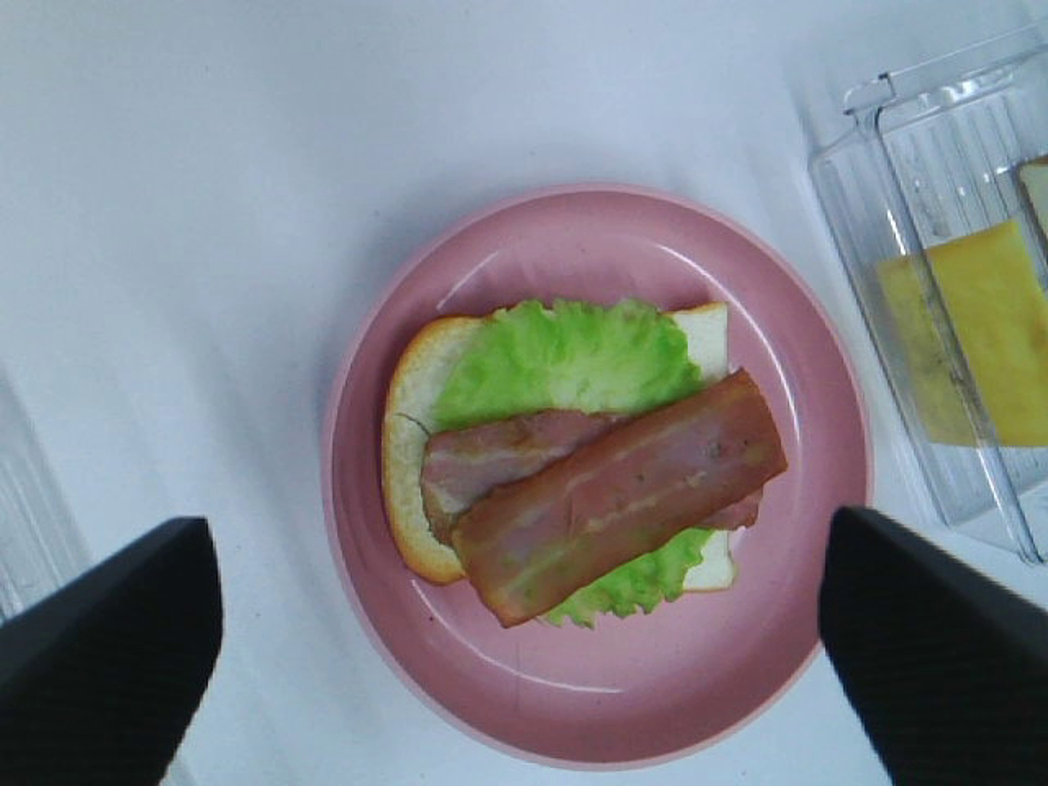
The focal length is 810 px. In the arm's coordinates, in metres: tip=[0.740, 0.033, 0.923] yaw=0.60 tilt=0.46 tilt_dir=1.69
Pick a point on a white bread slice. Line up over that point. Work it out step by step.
White bread slice: at (411, 426)
Spot straight below the gripper: (403, 466)
Gap right in the image ~ 0.002 m
Gap up in the image ~ 0.014 m
Image right, in the arm's axes = (cos(yaw), sin(yaw)) = (cos(0.60), sin(0.60)) = (0.825, 0.565)
Image up, in the arm's axes = (-sin(yaw), cos(yaw)) = (-0.565, 0.825)
Move = gap right * image right + gap up * image up = 0.002 * (0.825, 0.565) + 0.014 * (-0.565, 0.825) = (-0.006, 0.013) m
New position = tip + move = (0.740, 0.033) + (-0.006, 0.013) = (0.734, 0.046) m
Distance to move = sqrt((-0.006)**2 + 0.013**2) = 0.014 m
Lined up already (within 0.02 m)? 0.014 < 0.02, so yes
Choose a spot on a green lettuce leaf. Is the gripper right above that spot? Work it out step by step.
Green lettuce leaf: at (557, 351)
Spot straight below the gripper: (403, 466)
Gap right in the image ~ 0.053 m
Gap up in the image ~ 0.041 m
Image right, in the arm's axes = (cos(yaw), sin(yaw)) = (cos(0.60), sin(0.60)) = (0.825, 0.565)
Image up, in the arm's axes = (-sin(yaw), cos(yaw)) = (-0.565, 0.825)
Move = gap right * image right + gap up * image up = 0.053 * (0.825, 0.565) + 0.041 * (-0.565, 0.825) = (0.021, 0.064) m
New position = tip + move = (0.740, 0.033) + (0.021, 0.064) = (0.761, 0.097) m
Distance to move = sqrt(0.021**2 + 0.064**2) = 0.067 m
Lined up (within 0.02 m)? 0.067 >= 0.02, so no
